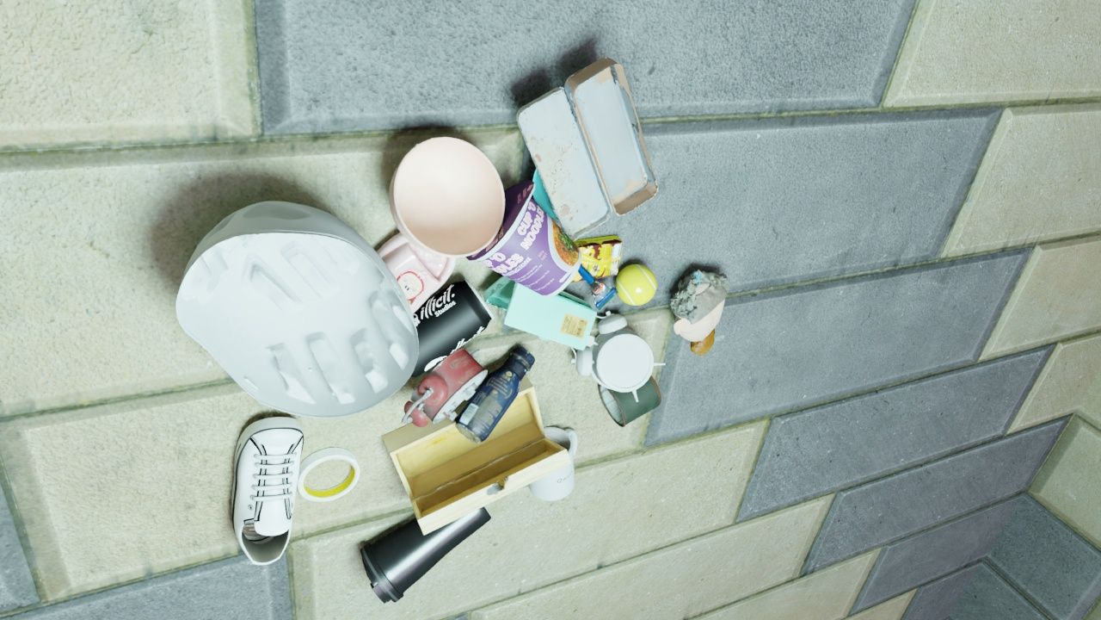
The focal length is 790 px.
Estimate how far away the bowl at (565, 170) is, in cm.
108.4
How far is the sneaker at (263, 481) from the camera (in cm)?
112.5
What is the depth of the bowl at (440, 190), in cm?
99.1
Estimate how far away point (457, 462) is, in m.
1.19
